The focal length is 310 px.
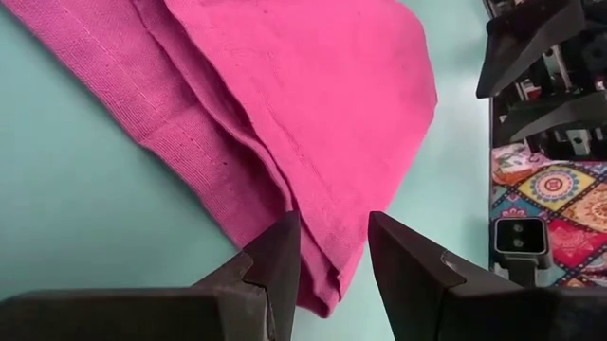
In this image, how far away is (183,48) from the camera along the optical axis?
10.0cm

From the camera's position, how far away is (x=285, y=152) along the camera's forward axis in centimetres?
12.0

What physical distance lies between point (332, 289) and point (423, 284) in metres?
0.066

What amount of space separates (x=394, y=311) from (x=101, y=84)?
103 mm

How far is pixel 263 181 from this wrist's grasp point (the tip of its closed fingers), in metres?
0.031

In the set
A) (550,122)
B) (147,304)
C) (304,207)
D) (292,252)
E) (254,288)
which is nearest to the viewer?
(147,304)

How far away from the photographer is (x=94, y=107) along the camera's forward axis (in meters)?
0.086

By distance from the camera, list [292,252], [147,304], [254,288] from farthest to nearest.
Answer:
[292,252] → [254,288] → [147,304]

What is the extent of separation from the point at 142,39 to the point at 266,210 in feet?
0.228

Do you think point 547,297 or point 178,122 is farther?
point 178,122

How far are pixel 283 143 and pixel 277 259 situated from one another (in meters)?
0.060

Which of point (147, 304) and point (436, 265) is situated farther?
point (436, 265)

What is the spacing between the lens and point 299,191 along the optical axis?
122 millimetres

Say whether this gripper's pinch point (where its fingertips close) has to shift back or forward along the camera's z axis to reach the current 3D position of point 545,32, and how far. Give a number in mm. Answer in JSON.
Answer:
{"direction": "forward", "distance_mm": 73}

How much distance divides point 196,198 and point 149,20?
58 millimetres

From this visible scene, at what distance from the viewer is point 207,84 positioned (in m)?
0.104

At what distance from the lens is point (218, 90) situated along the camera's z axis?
107 mm

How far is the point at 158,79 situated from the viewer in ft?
0.314

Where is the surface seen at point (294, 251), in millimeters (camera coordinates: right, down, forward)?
(-3, 22, 86)

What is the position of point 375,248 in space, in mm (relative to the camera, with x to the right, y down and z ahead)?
(22, 24, 97)

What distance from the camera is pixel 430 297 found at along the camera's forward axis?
6.3cm

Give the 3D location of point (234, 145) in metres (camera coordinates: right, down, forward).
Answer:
(-0.025, -0.010, 0.109)

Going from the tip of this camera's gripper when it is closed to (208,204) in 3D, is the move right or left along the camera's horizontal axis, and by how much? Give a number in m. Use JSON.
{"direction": "left", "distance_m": 0.043}

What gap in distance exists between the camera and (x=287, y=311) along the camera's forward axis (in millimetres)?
80

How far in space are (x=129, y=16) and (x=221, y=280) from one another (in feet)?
0.278

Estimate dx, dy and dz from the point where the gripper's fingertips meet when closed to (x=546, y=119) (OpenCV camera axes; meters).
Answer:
(0.150, -0.055, 0.093)

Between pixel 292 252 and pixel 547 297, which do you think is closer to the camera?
pixel 547 297
